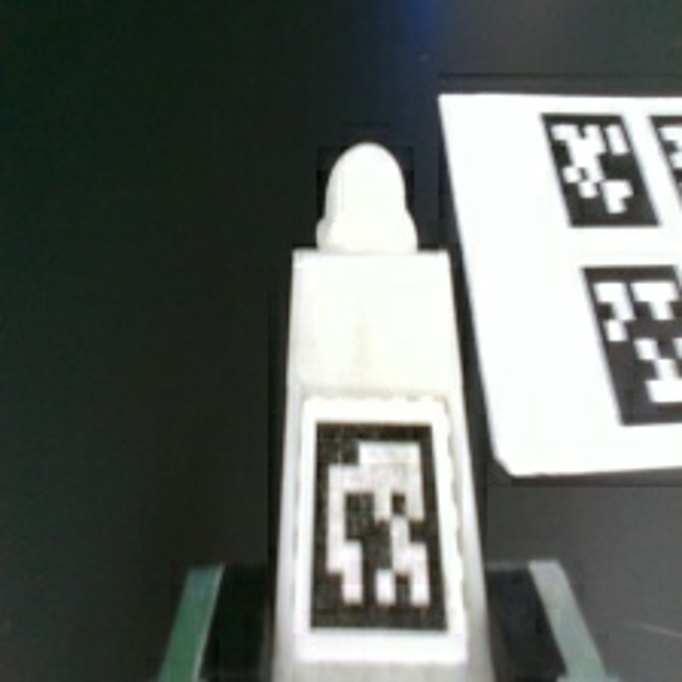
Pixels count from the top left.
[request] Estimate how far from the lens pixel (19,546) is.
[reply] 16.1 cm
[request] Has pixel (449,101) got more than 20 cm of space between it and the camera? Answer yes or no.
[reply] Yes
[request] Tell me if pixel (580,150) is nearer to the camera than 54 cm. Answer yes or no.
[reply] Yes
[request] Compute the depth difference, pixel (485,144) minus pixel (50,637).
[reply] 9.5 cm
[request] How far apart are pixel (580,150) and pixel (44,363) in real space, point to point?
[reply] 25.3 cm
